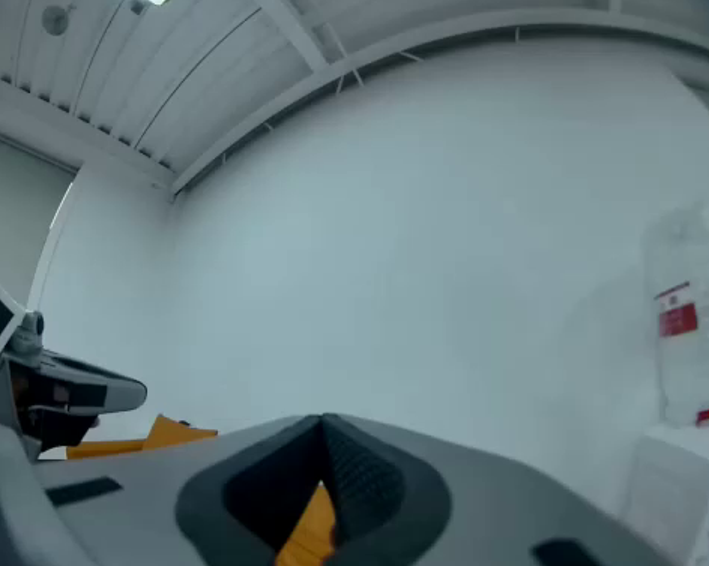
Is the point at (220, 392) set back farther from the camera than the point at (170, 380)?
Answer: Nope.
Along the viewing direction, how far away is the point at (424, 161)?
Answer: 83.0 centimetres.
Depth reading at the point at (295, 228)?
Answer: 102.0 centimetres.
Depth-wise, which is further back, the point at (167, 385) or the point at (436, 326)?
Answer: The point at (167, 385).
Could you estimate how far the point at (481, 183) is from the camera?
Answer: 70.9 centimetres.
